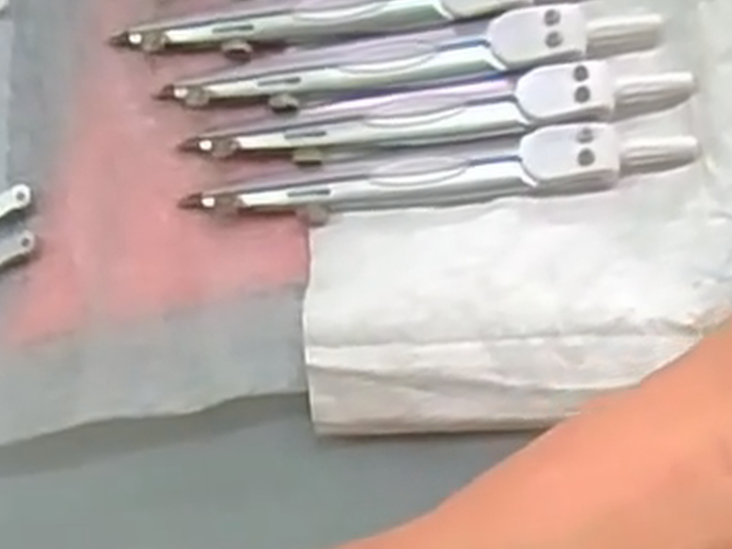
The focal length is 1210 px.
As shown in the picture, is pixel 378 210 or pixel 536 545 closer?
pixel 536 545

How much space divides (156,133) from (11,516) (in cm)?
10.9

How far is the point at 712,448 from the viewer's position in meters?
0.14

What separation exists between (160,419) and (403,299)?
69mm

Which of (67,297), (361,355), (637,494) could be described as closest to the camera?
(637,494)

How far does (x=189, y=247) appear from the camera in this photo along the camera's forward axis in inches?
12.78

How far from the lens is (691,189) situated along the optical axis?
11.87 inches

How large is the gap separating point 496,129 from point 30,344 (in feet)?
0.44

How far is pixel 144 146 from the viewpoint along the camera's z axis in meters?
0.33

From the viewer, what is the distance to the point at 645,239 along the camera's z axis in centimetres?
29.8

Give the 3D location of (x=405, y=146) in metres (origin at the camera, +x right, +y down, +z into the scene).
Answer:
(0.010, -0.033, 0.318)

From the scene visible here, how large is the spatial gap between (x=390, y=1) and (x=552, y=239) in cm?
7.8

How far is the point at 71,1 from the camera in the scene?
0.34m

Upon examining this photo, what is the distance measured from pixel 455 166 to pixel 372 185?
22 millimetres

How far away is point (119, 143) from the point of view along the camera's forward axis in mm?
335

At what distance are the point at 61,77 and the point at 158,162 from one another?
3.7cm

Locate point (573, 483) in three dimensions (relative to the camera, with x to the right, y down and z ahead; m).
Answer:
(0.025, 0.026, 0.146)

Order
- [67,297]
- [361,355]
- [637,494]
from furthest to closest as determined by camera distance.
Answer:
[67,297]
[361,355]
[637,494]

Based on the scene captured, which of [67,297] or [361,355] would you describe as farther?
[67,297]

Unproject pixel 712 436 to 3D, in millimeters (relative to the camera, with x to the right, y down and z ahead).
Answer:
(42, 20, 146)

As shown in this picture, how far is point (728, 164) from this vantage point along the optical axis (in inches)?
11.66

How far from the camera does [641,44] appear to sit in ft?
1.02
